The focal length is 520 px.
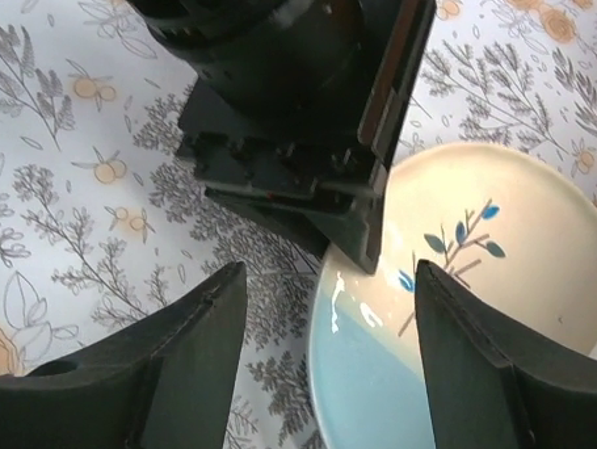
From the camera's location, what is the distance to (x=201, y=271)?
10.29 inches

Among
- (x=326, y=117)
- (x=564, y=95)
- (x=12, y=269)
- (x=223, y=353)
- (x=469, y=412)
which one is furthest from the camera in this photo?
(x=564, y=95)

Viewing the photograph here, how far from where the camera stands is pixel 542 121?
0.333 meters

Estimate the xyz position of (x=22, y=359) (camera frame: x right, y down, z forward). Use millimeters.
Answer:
(-121, 59, 236)

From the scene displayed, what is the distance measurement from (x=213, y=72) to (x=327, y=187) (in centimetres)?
4.8

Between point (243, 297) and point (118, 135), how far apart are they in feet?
0.535

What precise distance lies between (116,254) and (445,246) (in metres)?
0.167

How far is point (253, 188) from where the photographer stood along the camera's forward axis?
0.171m

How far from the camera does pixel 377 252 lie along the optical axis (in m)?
0.238

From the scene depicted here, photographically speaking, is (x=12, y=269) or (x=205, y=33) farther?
(x=12, y=269)

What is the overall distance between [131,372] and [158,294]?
0.610 ft

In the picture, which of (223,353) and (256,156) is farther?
(256,156)

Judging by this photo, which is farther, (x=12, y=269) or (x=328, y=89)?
(x=12, y=269)

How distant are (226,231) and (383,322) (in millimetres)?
92

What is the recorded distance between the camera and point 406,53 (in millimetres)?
179

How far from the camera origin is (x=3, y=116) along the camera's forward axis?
10.21 inches

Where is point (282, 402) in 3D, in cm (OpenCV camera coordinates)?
(-0.7, 8.6, 25.4)

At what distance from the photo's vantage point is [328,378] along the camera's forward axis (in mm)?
243

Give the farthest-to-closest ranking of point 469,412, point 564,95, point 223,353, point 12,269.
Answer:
point 564,95 → point 12,269 → point 223,353 → point 469,412

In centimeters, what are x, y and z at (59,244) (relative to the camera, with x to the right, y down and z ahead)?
(-11.2, 0.9, 25.0)

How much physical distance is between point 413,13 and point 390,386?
0.564 ft

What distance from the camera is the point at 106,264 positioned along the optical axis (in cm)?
25.3

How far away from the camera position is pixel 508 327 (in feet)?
0.303
